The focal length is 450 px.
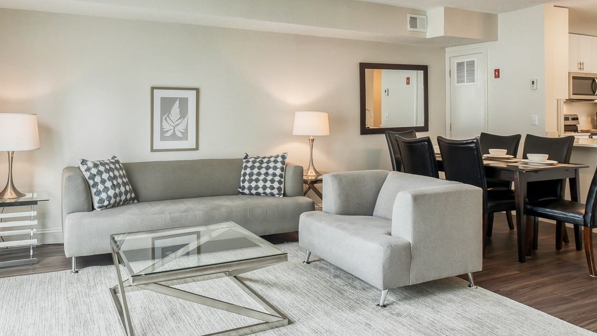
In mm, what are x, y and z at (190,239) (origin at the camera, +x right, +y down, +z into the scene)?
(-703, 460, 2857)

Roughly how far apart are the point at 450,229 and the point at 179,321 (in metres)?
1.78

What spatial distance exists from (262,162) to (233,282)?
5.29ft

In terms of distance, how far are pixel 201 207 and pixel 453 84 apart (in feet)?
13.6

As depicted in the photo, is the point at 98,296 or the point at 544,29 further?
the point at 544,29

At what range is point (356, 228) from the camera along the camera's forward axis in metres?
3.12

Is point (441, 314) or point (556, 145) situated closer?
point (441, 314)

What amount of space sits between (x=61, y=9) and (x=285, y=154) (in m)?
2.47

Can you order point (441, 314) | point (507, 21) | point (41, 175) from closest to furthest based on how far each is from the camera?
point (441, 314) → point (41, 175) → point (507, 21)

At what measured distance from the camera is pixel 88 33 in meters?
3.98

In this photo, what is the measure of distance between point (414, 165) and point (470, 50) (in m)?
2.54

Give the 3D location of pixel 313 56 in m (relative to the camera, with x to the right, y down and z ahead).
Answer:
(0.16, -1.31, 5.29)

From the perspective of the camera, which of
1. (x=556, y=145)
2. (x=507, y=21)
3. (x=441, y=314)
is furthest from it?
(x=507, y=21)

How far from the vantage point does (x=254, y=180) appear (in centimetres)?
440

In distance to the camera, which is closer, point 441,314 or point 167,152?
point 441,314

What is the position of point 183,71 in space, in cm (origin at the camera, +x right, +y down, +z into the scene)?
(-118, -99, 446)

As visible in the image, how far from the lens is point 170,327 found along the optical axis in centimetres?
241

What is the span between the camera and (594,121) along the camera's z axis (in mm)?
7578

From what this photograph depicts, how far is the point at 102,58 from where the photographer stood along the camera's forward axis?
405 centimetres

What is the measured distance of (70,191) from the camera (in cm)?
340

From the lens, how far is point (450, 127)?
643 centimetres

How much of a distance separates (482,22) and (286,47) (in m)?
2.43

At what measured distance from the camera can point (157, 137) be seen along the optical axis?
439 cm
